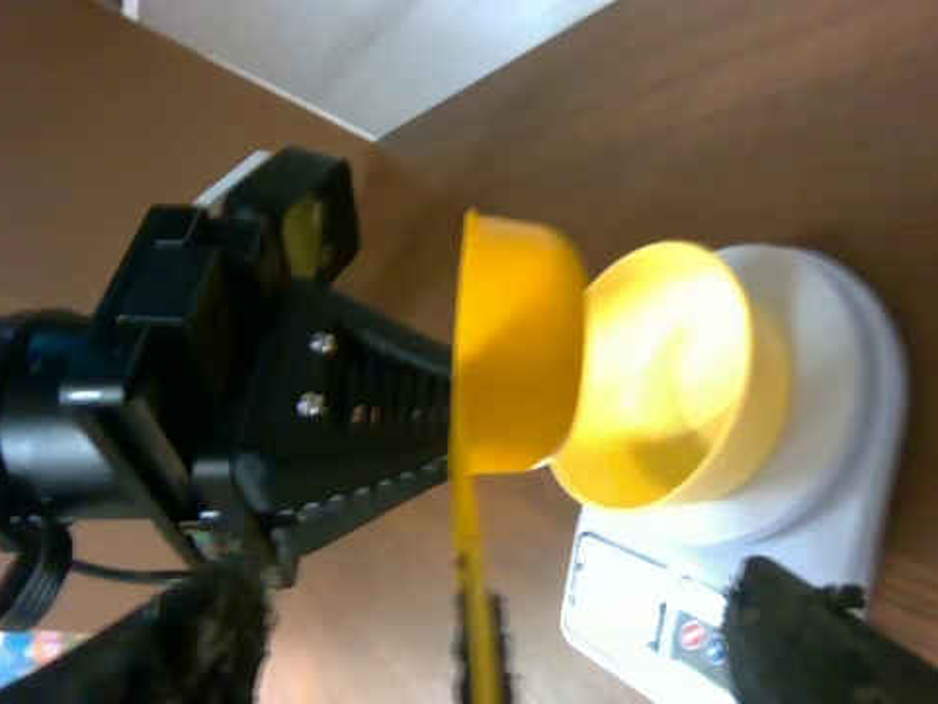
If the hand keeps moving straight where it points, how far until the fingertips are level with the white scale at (659, 556)?
~7 in
Lateral offset, tool tip to the white scale at (659, 556)?
Right 3 in
The yellow scoop at (520, 270): lateral and vertical shift needed to align the TCP?
Right 0 in, up 1 in
What forward advance puts the fingertips level with the yellow scoop at (520, 270)?
~3 in
